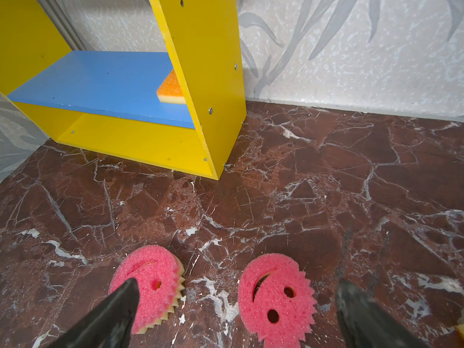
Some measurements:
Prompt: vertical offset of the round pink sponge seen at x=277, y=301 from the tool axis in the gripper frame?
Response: 15.9 centimeters down

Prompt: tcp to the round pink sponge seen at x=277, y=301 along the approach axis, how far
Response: 9.3 centimeters

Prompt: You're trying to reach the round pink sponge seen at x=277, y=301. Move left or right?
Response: Right

